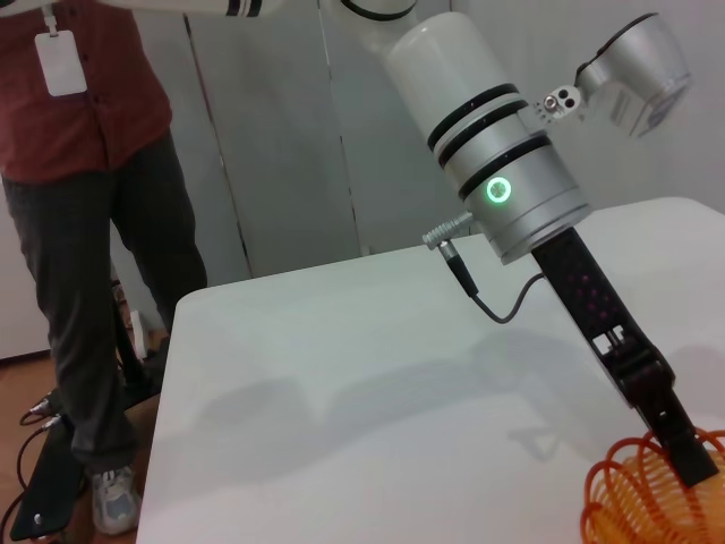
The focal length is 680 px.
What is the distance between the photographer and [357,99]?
1.727 m

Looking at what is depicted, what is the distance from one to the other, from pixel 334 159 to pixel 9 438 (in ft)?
3.499

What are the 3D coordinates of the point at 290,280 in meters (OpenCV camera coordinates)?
(-0.084, 0.007, 0.719)

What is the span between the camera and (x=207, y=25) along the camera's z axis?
1.634m

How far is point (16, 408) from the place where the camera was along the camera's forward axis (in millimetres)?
1812

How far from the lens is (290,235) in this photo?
1.915m

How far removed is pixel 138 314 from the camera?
1.962 m

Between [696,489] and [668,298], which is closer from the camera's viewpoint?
[696,489]

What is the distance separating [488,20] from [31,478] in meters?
1.339

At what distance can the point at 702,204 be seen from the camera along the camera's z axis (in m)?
0.847

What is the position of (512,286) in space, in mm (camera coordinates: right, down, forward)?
(137, 12, 660)

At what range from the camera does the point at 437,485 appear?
17.19 inches

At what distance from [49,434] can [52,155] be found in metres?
0.820

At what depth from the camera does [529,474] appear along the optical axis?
17.23 inches

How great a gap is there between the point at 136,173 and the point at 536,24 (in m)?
0.748

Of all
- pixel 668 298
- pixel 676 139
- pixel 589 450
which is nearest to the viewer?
pixel 589 450

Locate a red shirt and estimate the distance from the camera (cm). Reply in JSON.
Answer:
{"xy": [80, 136], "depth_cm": 109.4}

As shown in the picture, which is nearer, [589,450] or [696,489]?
[696,489]
